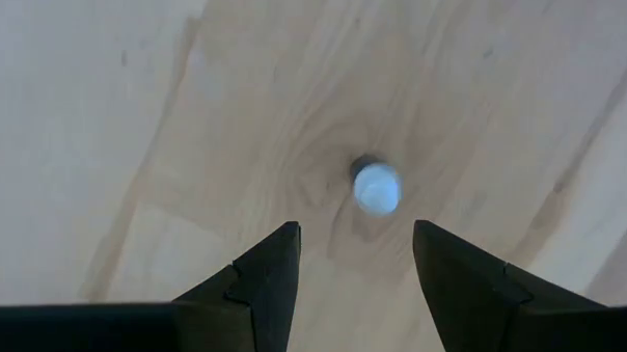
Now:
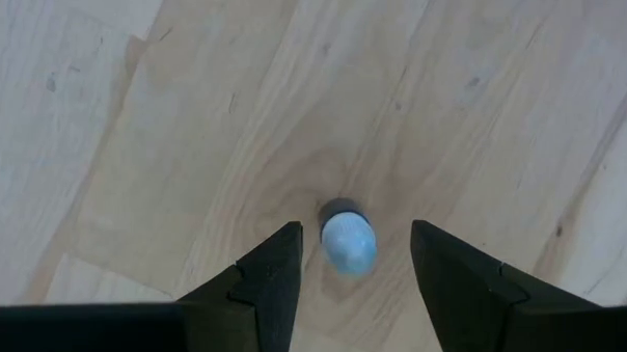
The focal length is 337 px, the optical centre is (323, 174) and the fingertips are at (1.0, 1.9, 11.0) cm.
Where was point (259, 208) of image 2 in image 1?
[297, 163]
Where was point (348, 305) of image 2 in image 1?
[375, 243]
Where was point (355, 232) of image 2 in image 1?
[383, 181]
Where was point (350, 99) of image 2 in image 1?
[377, 68]
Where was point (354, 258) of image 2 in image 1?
[381, 204]
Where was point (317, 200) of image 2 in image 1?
[348, 156]
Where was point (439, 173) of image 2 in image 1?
[454, 135]
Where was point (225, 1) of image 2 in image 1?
out of view
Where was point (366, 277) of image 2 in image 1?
[392, 220]
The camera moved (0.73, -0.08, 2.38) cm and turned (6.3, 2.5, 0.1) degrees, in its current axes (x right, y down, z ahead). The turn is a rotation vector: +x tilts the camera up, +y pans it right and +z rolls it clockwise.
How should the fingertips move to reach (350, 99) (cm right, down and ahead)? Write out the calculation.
Match in image 1: (377, 68)
Lens distortion: small
Without the rotation = (377, 68) rotated by (-6.3, -2.5, -0.1) degrees = (361, 108)
Disparity in x = 361 - 350 = 11 px
Pixels from centre = 361 - 323 = 38 px
Depth = (focal length * move right - pixels from centre * move ahead) / disparity = (337 * 0.73 - 38 * 2.38) / 11 = (246.01 - 90.44) / 11 = 155.57 / 11 = 14.1 cm
Right of the camera = (x - centre x) * depth / focal length = (350 - 323) * 14.1 / 337 = 1.1 cm
Down from the camera = (y - centre y) * depth / focal length = (99 - 174) * 14.1 / 337 = -3.1 cm
From the fingertips = (right, down, depth) - fingertips = (1.1, -3.1, 14.1) - (1.0, 1.9, 11.0) = (0.1, -5.0, 3.1) cm
Would closing now pinch that exact spot? no
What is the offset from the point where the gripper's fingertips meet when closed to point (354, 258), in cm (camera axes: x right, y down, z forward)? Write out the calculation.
Match in image 1: (381, 204)
Lens distortion: small, but the point shifts too little to triangulate reliably
Depth by eye: about 11.1 cm
Right of the camera = (x - centre x) * depth / focal length = (354 - 323) * 11.1 / 337 = 1.0 cm
Down from the camera = (y - centre y) * depth / focal length = (258 - 174) * 11.1 / 337 = 2.8 cm
From the fingertips = (right, down, depth) - fingertips = (1.0, 2.8, 11.1) - (1.0, 1.9, 11.0) = (0.0, 0.9, 0.1) cm
Would closing now pinch that exact spot? yes
